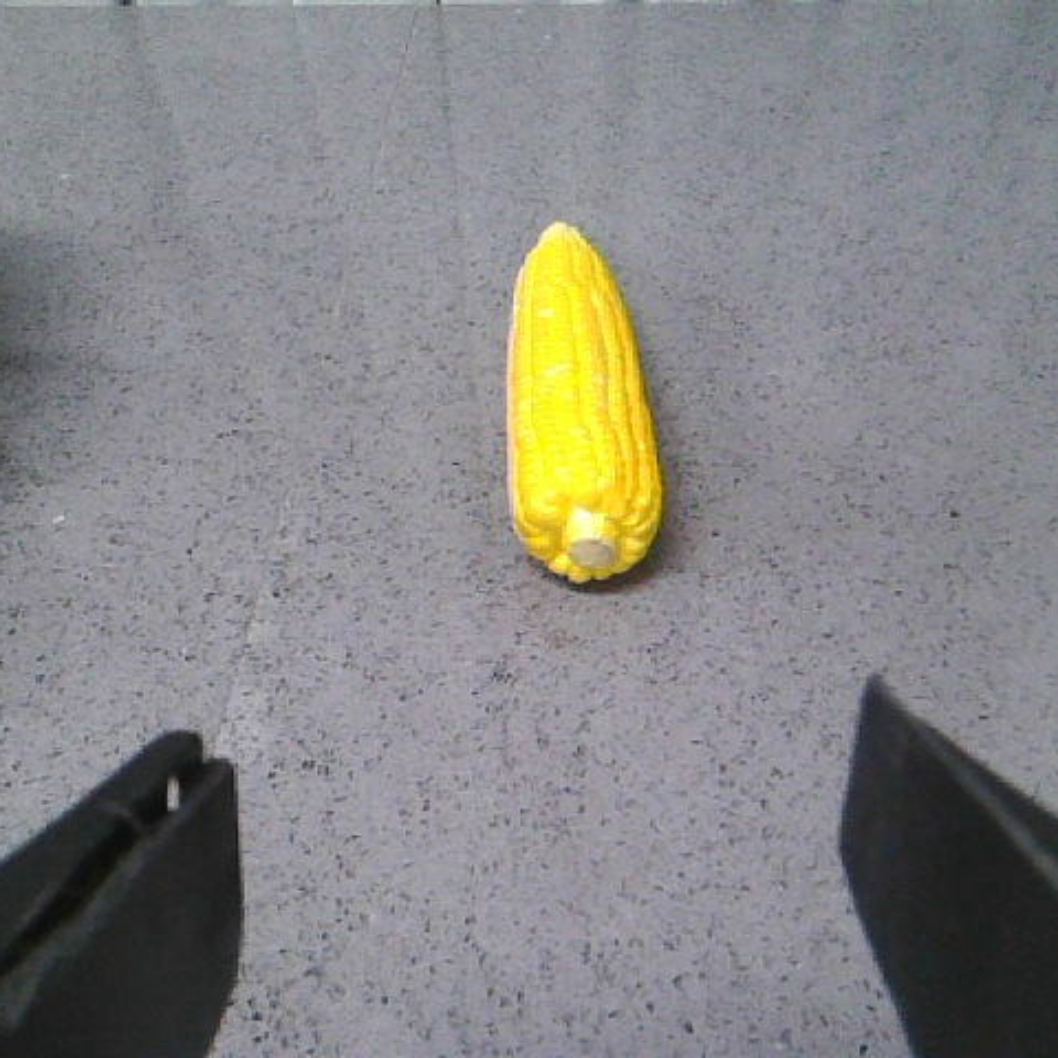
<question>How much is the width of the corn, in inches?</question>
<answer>Roughly 1.9 inches.</answer>
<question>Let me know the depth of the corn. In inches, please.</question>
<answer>Roughly 14.0 inches.</answer>
